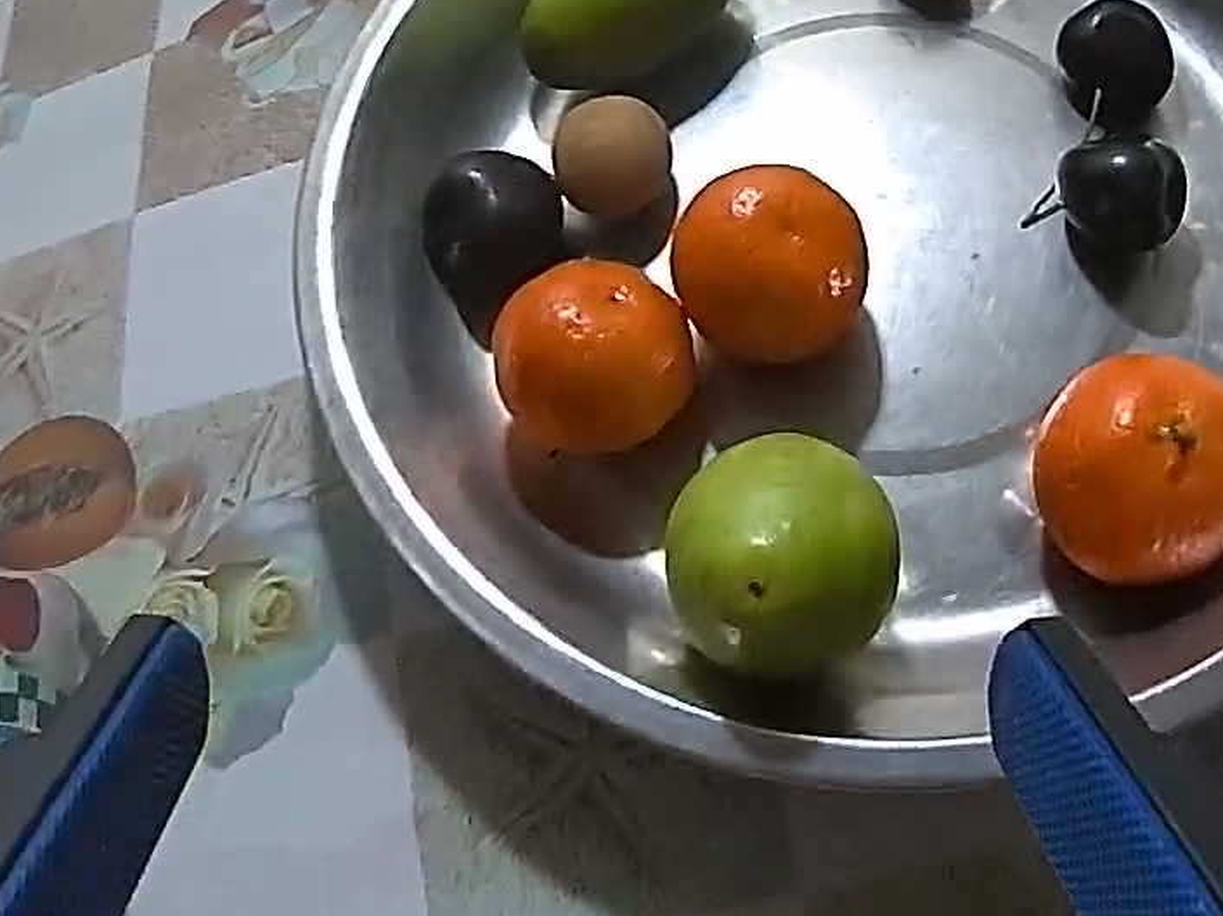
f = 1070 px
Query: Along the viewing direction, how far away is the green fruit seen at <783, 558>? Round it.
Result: approximately 14 cm
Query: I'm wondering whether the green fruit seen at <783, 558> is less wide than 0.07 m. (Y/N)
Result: Y
